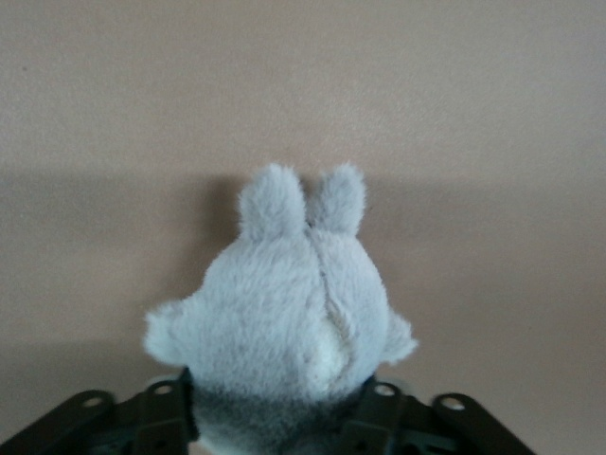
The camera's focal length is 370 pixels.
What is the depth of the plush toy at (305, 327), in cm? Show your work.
True size ≈ 6.5 cm
Edges: (218, 256), (366, 378)
Size in the image = sqrt((366 - 218)^2 + (378 - 256)^2) = 192 px
Depth = focal length * true size / size in the image = 370 * 6.5 / 192 = 12.5 cm
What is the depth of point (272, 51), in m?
0.151
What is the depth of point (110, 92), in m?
0.137
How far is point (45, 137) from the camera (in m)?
0.134
